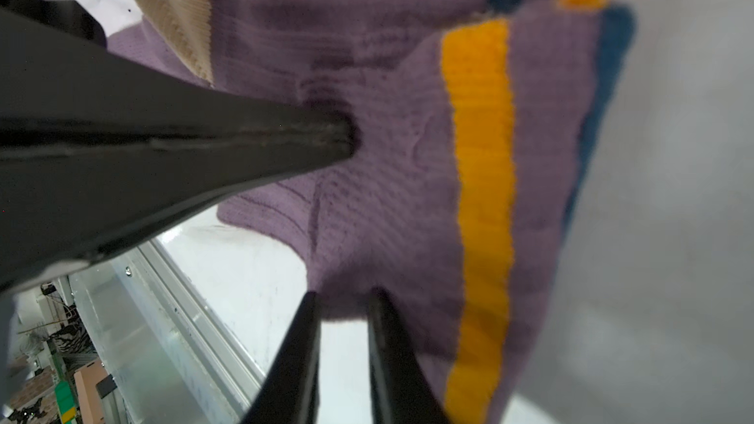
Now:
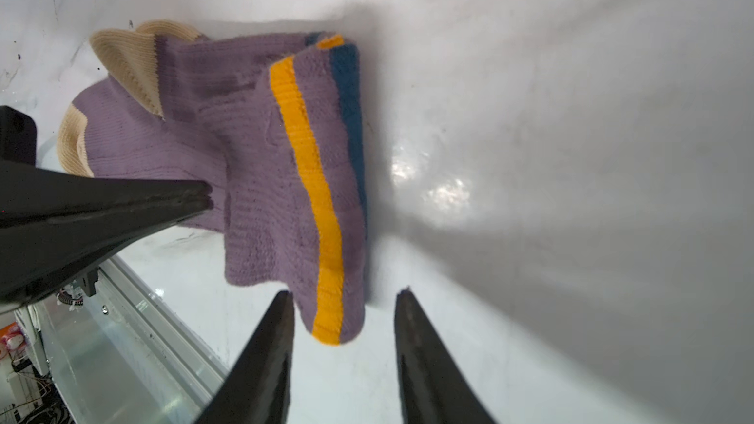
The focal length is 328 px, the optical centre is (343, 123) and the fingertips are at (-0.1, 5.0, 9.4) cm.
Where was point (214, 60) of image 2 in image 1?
[305, 13]
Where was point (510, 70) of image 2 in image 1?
out of view
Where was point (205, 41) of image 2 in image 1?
out of view
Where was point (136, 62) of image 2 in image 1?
[182, 6]
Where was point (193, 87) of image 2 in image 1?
[263, 49]
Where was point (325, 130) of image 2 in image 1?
[543, 168]
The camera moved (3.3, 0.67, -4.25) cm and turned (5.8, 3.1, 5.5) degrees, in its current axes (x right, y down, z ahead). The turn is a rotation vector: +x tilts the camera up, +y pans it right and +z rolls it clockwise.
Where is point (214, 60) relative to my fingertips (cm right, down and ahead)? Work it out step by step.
Same point in image 1: (305, 13)
Lens distortion: small
Without the rotation = (305, 13) rotated by (-5.8, -3.1, -5.5) degrees = (280, 53)
Shift in x = 280 − 214 = 66 px
Pixels from centre = 280 − 343 = -63 px
Depth = (focal length × move right − pixels from centre × move ahead) ÷ shift = (328 × 3.3 − (-63) × (-4.25)) ÷ 66 = (1082.4 − 267.75) ÷ 66 = 814.65 ÷ 66 = 12.3 cm
Right of the camera ≈ -4.8 cm
Down from the camera ≈ -2.2 cm
Offset = (right, down, depth) − fingertips = (-4.8, -2.2, 12.3) − (-0.1, 5.0, 9.4) = (-4.7, -7.2, 2.9) cm
Would closing now pinch that exact spot? no
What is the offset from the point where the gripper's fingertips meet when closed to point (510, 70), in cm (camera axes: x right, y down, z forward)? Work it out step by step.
Same point in image 1: out of view, so can't triangulate
Depth ≈ 8.1 cm
Right of the camera = (x − centre x) × depth ÷ focal length = (510 − 343) × 8.1 ÷ 328 = 4.1 cm
Down from the camera = (y − centre y) × depth ÷ focal length = (70 − 123) × 8.1 ÷ 328 = -1.3 cm
Offset = (right, down, depth) − fingertips = (4.1, -1.3, 8.1) − (-0.1, 5.0, 9.4) = (4.2, -6.3, -1.3) cm
Would closing now pinch that exact spot? no
